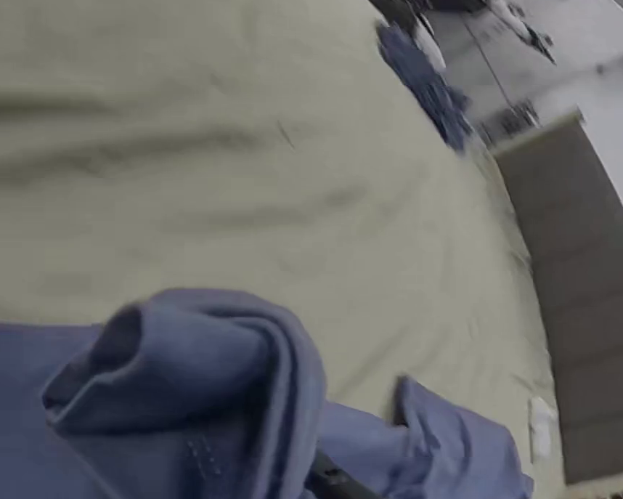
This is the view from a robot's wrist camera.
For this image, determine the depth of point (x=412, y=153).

0.61 meters

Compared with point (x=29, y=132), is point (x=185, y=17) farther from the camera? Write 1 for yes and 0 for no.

1

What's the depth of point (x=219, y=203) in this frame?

0.25 meters

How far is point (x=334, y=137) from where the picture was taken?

0.41 meters

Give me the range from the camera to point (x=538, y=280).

1.11 meters

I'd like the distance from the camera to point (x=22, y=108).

0.16 meters

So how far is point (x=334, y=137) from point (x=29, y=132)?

0.30 meters

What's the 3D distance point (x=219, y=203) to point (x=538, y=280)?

1.14 meters

